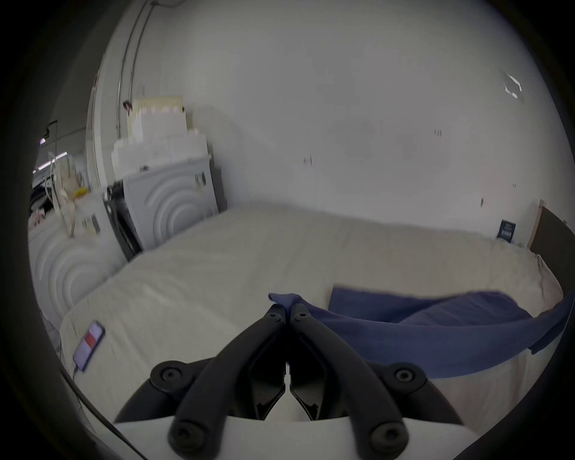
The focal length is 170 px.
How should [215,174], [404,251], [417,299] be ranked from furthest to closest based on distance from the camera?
[215,174] → [404,251] → [417,299]

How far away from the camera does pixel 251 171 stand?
38.76 inches

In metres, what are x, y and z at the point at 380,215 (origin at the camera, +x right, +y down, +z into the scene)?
(0.466, -0.078, 0.773)

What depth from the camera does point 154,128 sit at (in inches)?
22.60

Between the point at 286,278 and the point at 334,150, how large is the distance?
64.2 centimetres

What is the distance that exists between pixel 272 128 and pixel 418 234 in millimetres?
878

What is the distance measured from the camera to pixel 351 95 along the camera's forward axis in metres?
0.580

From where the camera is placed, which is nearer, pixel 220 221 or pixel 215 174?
pixel 220 221

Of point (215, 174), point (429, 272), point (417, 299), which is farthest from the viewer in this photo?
point (215, 174)

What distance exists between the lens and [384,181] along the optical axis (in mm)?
698

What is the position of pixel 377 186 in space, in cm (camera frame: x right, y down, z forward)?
(42.8, -21.3, 72.1)

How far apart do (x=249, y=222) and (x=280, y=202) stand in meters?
0.316

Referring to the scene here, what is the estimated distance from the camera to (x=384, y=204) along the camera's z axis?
2.442 ft

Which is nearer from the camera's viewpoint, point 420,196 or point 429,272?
point 429,272

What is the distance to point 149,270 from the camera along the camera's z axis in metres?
0.430

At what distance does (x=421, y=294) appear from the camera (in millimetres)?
315

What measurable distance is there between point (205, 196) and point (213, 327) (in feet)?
2.789

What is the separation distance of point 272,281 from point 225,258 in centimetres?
18.2

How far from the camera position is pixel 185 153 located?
2.633 feet

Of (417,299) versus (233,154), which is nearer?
(417,299)

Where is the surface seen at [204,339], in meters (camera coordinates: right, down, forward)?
(-0.163, 0.211, 0.260)

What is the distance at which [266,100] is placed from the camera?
29.28 inches

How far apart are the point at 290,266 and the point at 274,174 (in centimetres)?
63.9
